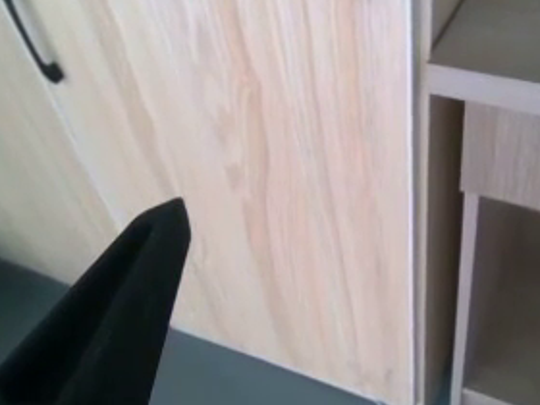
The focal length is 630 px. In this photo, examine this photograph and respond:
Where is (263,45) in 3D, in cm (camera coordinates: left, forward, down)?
(0.3, 55.9, -13.4)

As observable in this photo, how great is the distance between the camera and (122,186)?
2.693 feet

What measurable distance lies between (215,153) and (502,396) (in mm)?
545

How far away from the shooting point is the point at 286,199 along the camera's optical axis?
2.281 feet

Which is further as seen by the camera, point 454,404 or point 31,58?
point 454,404

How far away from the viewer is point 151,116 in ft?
2.28

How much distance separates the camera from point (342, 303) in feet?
2.60

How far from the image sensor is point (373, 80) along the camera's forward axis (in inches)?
20.79

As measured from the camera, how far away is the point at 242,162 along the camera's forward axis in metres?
0.68

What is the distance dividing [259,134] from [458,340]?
0.38m

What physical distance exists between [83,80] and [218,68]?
177 millimetres

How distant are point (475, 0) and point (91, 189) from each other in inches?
21.52

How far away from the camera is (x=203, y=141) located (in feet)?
2.25

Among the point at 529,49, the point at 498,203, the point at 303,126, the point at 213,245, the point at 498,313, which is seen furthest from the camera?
the point at 498,313

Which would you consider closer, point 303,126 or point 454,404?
point 303,126

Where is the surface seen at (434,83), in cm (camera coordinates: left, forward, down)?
(-13.3, 49.9, -9.4)

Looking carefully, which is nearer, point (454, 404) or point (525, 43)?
point (525, 43)

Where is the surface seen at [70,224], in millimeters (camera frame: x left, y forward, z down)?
(288, 979, 35)

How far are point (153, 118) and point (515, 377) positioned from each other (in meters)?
0.62

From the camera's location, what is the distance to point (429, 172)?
583mm

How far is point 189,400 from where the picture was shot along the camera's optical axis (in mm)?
1061

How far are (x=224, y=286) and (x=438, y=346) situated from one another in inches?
12.18

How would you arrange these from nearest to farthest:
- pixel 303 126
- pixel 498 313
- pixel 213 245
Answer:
pixel 303 126 → pixel 213 245 → pixel 498 313
